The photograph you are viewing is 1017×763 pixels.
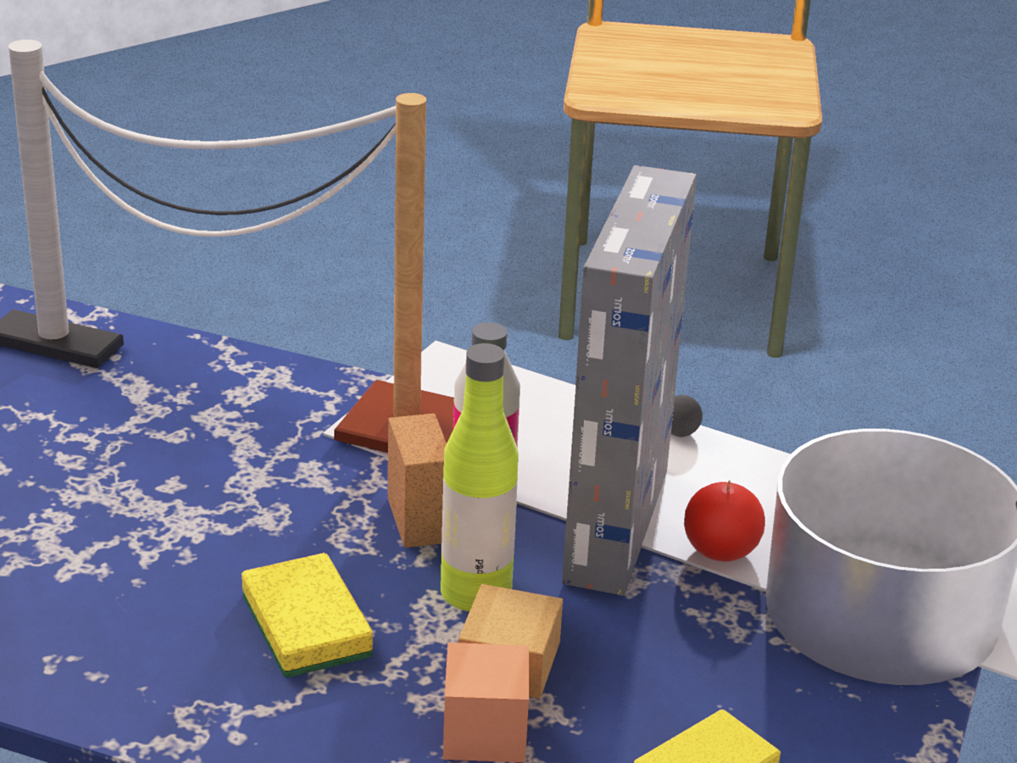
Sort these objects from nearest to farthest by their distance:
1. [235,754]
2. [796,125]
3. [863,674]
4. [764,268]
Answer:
[235,754]
[863,674]
[796,125]
[764,268]

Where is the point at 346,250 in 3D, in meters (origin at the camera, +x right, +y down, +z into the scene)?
(-0.319, -0.257, 3.693)

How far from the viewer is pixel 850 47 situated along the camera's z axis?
4.74m

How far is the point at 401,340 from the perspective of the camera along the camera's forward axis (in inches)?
67.80

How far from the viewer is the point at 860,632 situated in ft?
4.84

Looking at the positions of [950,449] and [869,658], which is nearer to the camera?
[869,658]

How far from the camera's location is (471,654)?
4.641ft

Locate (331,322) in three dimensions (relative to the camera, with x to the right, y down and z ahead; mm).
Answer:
(-324, -108, 3449)

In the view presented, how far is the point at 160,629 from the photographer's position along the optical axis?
4.989ft

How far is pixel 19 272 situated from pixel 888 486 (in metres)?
2.33

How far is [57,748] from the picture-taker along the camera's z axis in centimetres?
140.8

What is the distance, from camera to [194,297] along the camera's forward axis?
350.7cm

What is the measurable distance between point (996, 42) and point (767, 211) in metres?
1.25

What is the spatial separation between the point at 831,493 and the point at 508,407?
289 millimetres

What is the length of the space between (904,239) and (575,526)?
243.3 cm

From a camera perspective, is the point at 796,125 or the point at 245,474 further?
the point at 796,125

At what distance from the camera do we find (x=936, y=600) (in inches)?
57.00

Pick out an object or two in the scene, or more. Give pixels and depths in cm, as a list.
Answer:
- bottle (479, 486): 149.0 cm
- box (626, 376): 146.9 cm
